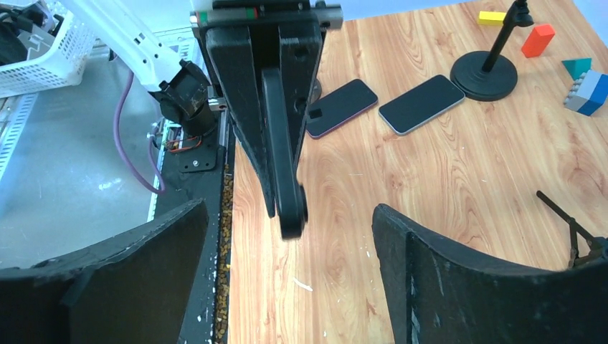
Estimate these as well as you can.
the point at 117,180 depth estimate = 57.6cm.
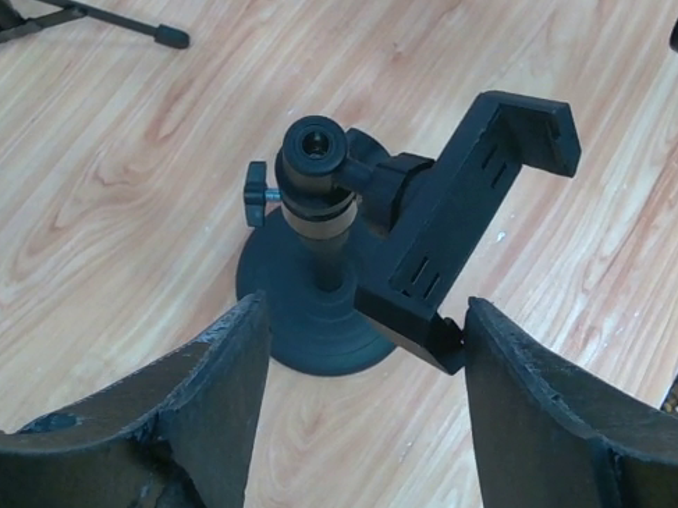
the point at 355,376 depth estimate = 36.5cm.
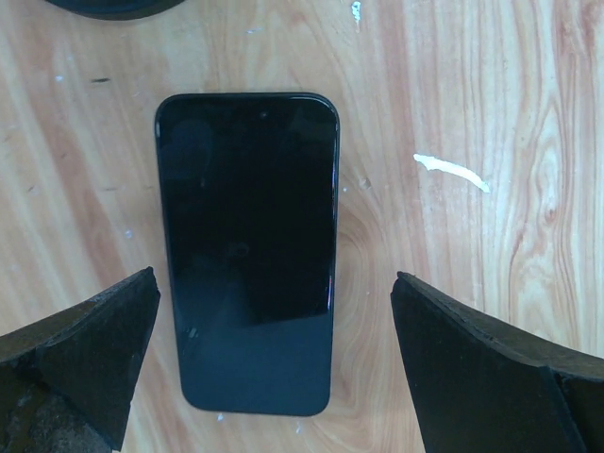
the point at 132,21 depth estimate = 15.2cm.
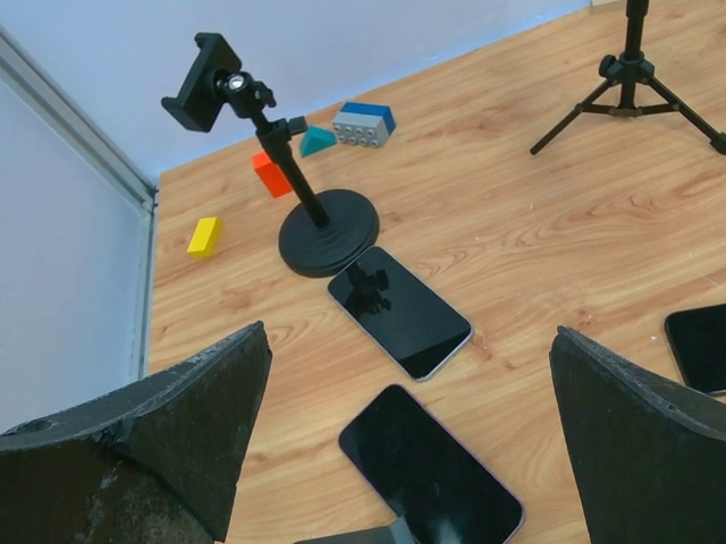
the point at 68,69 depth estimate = 61.0cm.
